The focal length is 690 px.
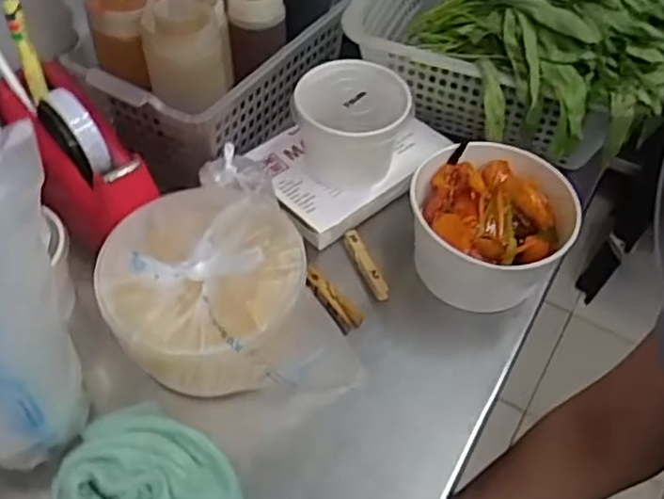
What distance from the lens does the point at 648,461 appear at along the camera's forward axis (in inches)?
17.63

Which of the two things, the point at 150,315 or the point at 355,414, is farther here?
the point at 355,414

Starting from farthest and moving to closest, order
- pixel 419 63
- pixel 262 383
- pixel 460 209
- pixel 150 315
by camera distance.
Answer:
pixel 419 63 → pixel 460 209 → pixel 262 383 → pixel 150 315

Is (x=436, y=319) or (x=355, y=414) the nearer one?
(x=355, y=414)

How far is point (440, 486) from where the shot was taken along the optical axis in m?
0.483

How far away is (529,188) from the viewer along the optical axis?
1.901 ft

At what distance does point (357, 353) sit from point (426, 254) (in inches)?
4.06

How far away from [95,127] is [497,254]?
348 millimetres

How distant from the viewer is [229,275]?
0.468 m

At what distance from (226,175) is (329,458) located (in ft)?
0.770

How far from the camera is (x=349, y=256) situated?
61.7cm

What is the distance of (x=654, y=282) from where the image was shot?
152.9cm

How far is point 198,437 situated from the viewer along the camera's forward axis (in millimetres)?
488

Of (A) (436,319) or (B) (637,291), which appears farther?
(B) (637,291)

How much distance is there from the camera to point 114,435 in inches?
18.97

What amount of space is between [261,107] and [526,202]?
25.8 centimetres

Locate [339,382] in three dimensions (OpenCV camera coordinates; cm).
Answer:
(0.6, 10.4, 53.6)

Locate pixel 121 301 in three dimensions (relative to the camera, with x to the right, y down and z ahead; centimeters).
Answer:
(-14.3, 3.5, 46.6)

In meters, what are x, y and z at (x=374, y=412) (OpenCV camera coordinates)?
(0.032, 0.124, 0.519)

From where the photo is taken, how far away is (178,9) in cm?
55.0

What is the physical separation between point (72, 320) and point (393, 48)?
376mm

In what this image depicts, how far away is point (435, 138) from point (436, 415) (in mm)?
277

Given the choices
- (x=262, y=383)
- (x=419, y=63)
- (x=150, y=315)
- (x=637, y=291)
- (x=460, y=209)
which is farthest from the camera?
(x=637, y=291)
